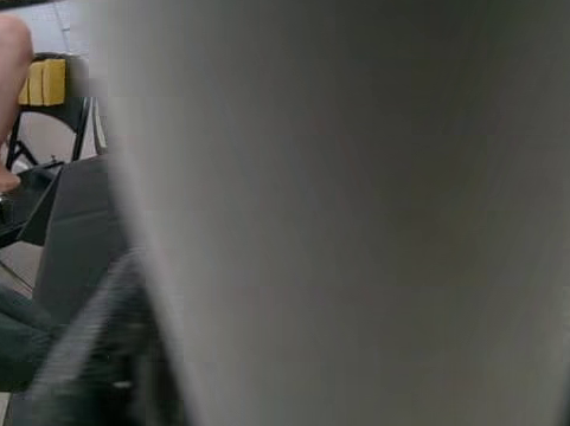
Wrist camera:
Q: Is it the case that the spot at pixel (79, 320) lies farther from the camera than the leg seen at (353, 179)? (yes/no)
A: yes
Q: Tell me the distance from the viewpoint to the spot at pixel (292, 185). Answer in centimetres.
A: 4.0 cm
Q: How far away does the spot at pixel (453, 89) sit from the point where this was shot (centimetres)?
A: 3.6 cm
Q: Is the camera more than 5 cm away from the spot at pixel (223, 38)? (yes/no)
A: no
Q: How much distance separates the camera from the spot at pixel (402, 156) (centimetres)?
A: 3.8 cm
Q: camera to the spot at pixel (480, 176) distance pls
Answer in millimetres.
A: 40 mm
